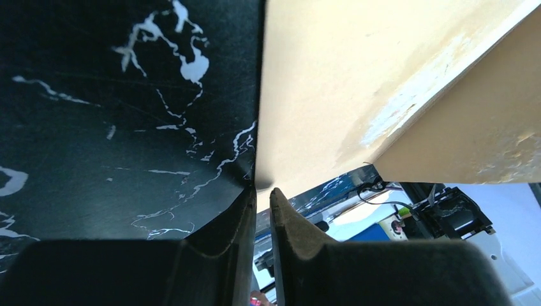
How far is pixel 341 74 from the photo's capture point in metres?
0.085

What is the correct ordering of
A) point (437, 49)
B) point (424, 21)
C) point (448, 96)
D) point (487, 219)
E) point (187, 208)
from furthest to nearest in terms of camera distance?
point (487, 219) → point (448, 96) → point (187, 208) → point (437, 49) → point (424, 21)

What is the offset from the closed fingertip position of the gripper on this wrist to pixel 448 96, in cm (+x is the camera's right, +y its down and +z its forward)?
(11.0, -5.2, 1.1)

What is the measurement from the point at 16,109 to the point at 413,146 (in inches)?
8.21

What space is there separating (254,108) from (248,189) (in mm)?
61

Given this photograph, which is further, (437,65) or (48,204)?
(437,65)

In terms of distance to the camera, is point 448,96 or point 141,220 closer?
point 141,220

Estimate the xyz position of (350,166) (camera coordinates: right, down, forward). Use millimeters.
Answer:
(70, 9, 228)

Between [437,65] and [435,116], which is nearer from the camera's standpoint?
[437,65]

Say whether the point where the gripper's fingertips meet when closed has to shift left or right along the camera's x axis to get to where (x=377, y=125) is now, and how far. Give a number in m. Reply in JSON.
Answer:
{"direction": "right", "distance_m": 0.065}

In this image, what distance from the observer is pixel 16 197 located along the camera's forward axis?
0.064 m

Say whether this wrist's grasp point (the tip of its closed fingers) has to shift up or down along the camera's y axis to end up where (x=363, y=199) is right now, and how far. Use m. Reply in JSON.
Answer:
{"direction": "down", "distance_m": 0.065}

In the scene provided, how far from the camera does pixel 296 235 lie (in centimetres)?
7.9

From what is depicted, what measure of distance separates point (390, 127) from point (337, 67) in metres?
0.107

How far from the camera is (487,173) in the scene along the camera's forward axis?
0.150 metres

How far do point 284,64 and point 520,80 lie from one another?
13.0 centimetres

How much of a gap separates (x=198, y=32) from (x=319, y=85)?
46 mm

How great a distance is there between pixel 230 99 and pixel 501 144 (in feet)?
0.483

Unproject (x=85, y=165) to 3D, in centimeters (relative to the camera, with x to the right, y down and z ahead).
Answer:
(-4.3, 0.2, 6.5)

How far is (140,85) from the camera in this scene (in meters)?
0.052

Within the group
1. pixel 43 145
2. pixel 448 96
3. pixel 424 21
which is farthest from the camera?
pixel 448 96

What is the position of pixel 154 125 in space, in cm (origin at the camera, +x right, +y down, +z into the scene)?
(-2.6, -0.7, 6.5)

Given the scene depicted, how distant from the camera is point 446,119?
16.4 cm

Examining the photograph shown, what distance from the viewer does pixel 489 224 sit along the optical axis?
1.352 ft

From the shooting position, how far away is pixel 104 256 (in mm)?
32

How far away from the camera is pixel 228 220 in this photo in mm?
93

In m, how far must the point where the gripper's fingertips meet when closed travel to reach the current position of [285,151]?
0.036
